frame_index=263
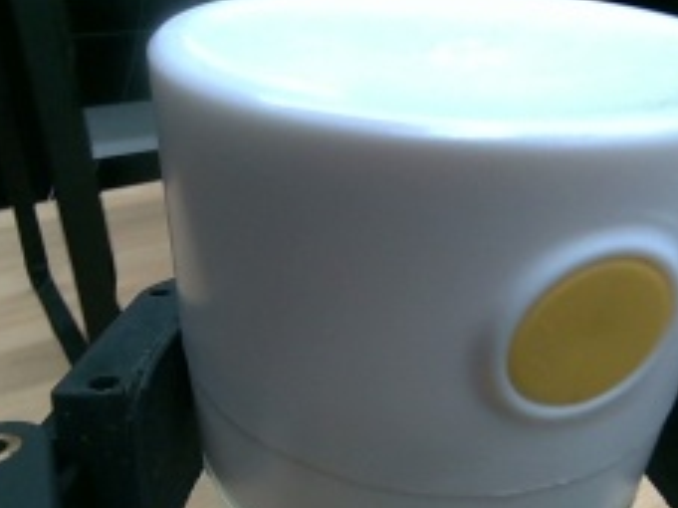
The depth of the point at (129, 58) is 1.939 metres.
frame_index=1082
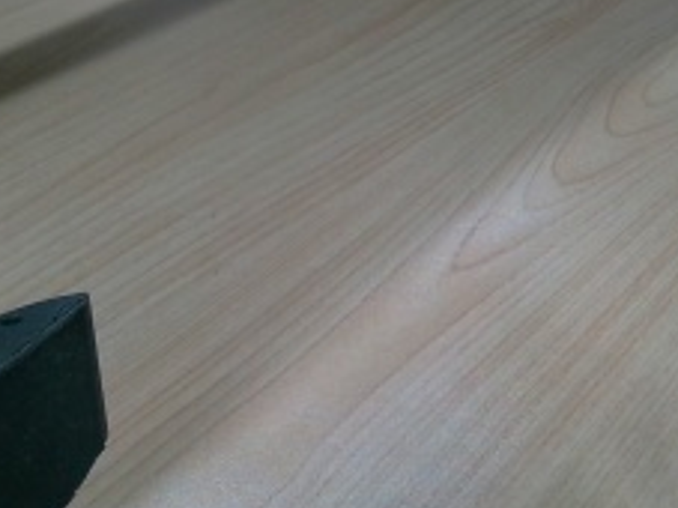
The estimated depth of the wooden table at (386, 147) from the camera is 0.206 metres.
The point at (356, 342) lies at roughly 0.151 metres from the camera.
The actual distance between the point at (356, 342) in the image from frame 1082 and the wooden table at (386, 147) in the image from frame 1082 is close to 0.078 metres.
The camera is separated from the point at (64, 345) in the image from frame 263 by 0.357 metres.
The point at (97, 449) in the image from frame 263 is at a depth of 0.067 metres.
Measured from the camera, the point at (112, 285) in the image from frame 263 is 0.236 metres away.
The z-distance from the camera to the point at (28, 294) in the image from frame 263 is 0.410 metres.
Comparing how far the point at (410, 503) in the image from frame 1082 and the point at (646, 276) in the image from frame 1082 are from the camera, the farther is the point at (646, 276) in the image from frame 1082.
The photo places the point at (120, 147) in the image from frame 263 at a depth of 1.924 metres.
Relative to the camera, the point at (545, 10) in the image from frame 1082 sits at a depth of 0.262 metres.
